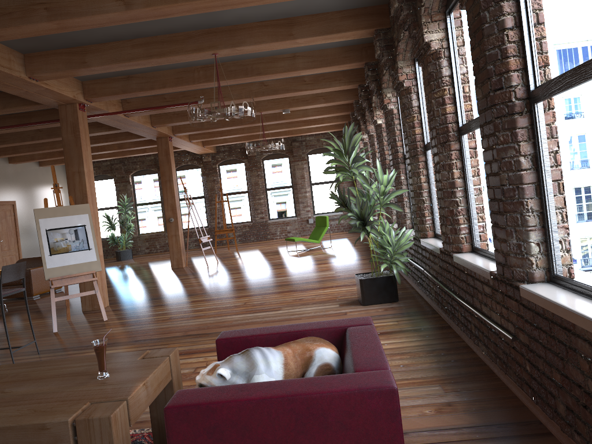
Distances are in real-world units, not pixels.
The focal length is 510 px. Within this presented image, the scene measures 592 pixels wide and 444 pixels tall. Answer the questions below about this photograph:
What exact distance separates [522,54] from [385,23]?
3.30 m

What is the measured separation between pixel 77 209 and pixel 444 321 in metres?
4.97

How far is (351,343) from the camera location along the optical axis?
2.40 meters

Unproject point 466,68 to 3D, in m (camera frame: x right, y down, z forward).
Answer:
(1.32, -1.01, 3.98)

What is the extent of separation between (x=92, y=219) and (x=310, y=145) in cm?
1030

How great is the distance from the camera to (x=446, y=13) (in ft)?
13.9

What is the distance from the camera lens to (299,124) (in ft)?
43.5

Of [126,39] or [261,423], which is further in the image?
[126,39]

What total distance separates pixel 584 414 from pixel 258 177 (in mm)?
14787

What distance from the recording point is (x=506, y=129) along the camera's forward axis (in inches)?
113

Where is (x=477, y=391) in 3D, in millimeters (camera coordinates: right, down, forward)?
(1108, 1182, 3131)

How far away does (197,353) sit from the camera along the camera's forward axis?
15.4 feet

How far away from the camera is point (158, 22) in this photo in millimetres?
5596

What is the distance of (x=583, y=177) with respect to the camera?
2.34m

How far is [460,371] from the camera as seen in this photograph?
3.49 metres

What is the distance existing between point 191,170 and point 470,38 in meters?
14.6

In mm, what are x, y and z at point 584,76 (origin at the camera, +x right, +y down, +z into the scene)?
(1238, -522, 2196)

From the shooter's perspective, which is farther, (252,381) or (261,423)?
(252,381)

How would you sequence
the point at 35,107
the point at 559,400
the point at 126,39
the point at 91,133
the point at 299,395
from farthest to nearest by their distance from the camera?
the point at 91,133, the point at 35,107, the point at 126,39, the point at 559,400, the point at 299,395

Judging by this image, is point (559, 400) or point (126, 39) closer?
point (559, 400)

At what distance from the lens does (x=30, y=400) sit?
2268 mm

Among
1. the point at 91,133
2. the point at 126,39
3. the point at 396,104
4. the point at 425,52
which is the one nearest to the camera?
the point at 425,52

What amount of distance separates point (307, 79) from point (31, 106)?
14.3ft
